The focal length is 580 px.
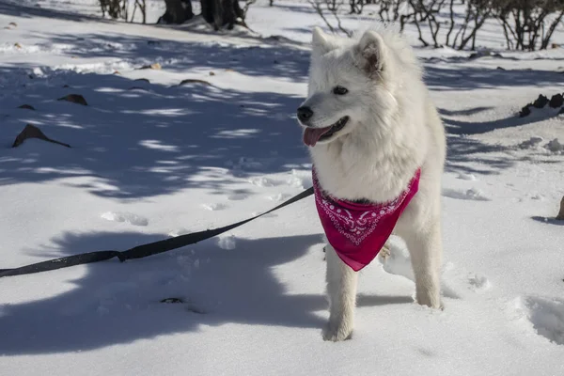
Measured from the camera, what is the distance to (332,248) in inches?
115

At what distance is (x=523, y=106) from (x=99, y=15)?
18474 millimetres

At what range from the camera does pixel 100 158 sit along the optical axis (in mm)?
5355

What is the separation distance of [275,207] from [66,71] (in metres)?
6.32

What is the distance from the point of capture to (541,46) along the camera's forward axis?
15953 millimetres

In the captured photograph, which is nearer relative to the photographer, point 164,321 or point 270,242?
point 164,321

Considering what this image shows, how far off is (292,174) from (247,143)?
117 centimetres

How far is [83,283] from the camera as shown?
123 inches

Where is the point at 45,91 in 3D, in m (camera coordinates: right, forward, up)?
(-3.05, 7.52, 1.24)

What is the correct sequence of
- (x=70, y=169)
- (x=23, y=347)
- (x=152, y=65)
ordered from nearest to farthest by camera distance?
(x=23, y=347) < (x=70, y=169) < (x=152, y=65)

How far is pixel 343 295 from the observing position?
282 centimetres

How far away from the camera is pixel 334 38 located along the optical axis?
9.61 feet

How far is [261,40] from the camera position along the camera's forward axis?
1539 cm

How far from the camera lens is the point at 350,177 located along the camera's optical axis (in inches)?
107

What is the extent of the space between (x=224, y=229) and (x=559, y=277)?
1954 millimetres

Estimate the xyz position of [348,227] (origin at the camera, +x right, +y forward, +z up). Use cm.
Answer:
(32, 281, -19)

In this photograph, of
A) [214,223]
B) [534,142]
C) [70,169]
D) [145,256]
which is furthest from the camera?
[534,142]

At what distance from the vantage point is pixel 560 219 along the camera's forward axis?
13.3 feet

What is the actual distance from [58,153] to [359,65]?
3.52 metres

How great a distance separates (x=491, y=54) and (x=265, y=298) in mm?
12855

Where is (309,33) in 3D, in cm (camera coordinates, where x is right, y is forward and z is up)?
(101, 2125, 564)

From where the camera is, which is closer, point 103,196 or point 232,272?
point 232,272

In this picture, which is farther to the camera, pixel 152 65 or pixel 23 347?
pixel 152 65
